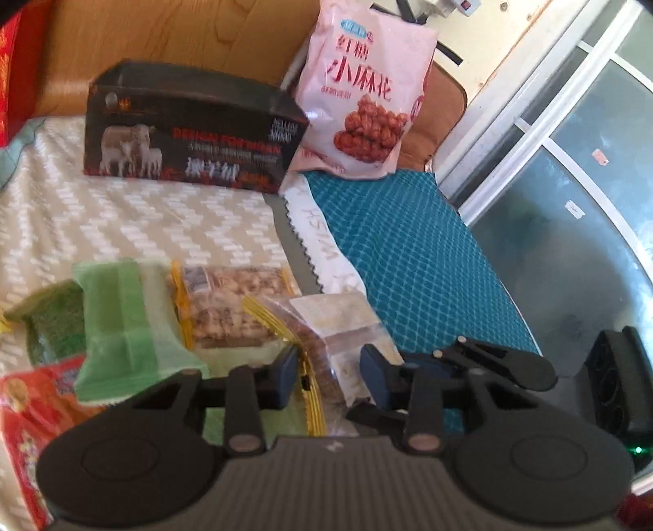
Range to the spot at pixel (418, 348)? 25.0 cm.
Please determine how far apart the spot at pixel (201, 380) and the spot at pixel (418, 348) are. 20.0 cm.
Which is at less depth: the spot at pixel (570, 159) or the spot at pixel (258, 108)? The spot at pixel (258, 108).
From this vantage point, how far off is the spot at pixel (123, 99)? 16.1 cm.
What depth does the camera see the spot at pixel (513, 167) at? 50.2 cm.
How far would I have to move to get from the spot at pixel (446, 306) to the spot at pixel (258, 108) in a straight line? 26.7 cm.
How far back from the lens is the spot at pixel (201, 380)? 8.9 cm.
